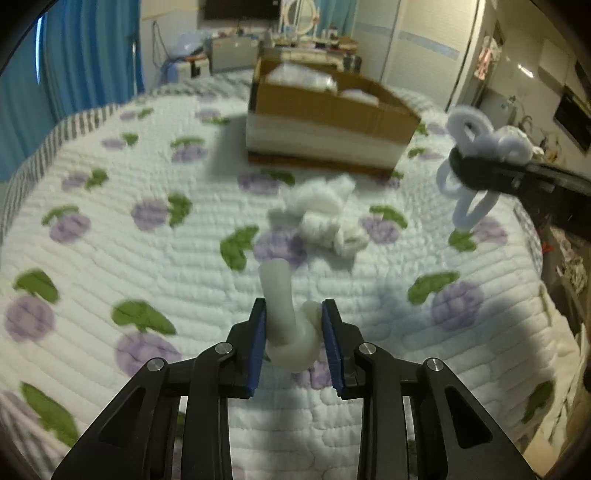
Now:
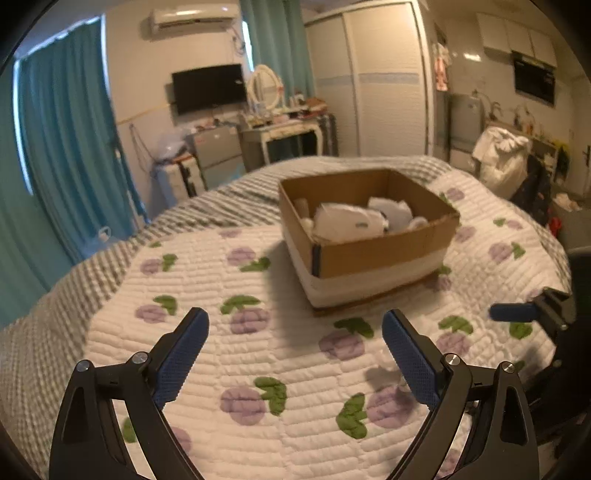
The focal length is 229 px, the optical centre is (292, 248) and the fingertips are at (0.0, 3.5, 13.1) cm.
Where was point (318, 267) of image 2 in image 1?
[254, 103]
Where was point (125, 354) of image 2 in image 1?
[78, 168]
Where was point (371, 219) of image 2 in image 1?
[320, 80]
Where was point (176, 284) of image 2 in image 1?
[144, 127]
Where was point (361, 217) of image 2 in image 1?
[311, 77]
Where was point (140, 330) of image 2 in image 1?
[98, 154]
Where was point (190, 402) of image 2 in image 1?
[108, 204]
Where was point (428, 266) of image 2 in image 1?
[376, 157]
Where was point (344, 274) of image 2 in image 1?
[278, 115]
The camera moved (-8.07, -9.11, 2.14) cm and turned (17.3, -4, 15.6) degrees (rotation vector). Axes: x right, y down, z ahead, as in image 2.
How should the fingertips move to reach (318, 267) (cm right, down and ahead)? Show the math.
Same point in image 1: (254, 103)
Lens distortion: too large to triangulate
Depth by eye: about 21.8 cm
Right of the camera = (x - centre x) * depth / focal length = (318 - 292) * 21.8 / 229 = 2.5 cm
Down from the camera = (y - centre y) * depth / focal length = (267 - 248) * 21.8 / 229 = 1.8 cm
Offset = (right, down, depth) - fingertips = (2.5, 1.8, 21.8) - (0.0, 3.5, 13.1) = (2.5, -1.7, 8.7) cm
If I closed now, would that point be between the fingertips? no
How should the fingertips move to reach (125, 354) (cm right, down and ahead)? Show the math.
Same point in image 1: (78, 168)
Lens distortion: too large to triangulate
Depth by eye: about 19.1 cm
Right of the camera: about -19.4 cm
Down from the camera: about 12.3 cm
Offset = (right, down, depth) - fingertips = (-19.4, 12.3, 19.1) - (0.0, 3.5, 13.1) = (-19.4, 8.8, 6.0) cm
If I closed now, would that point be between the fingertips? no
